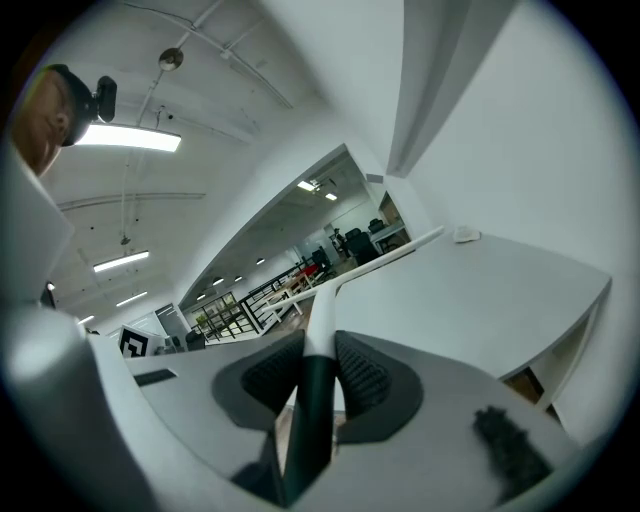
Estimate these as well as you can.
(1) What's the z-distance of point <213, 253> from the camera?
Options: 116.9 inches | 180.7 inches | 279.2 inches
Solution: 116.9 inches
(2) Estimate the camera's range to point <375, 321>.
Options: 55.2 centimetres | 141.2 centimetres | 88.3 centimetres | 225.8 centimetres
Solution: 55.2 centimetres
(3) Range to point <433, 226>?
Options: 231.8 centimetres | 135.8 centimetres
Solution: 135.8 centimetres
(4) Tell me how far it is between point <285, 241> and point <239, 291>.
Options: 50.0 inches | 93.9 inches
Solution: 93.9 inches
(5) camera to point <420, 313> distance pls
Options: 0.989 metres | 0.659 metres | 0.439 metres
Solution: 0.439 metres
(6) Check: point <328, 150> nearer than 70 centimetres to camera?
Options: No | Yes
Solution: No
